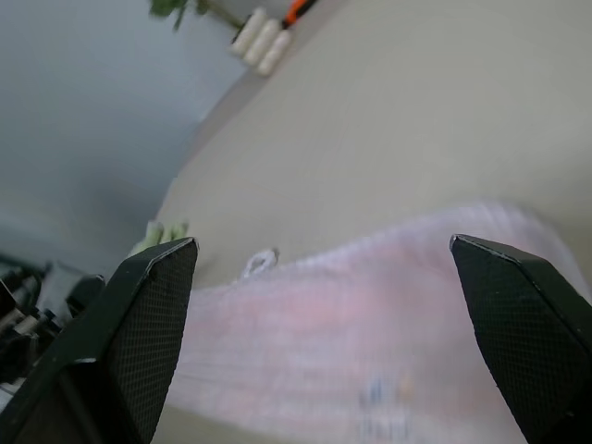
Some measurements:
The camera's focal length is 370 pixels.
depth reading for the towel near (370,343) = 20cm.
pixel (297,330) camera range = 25cm.
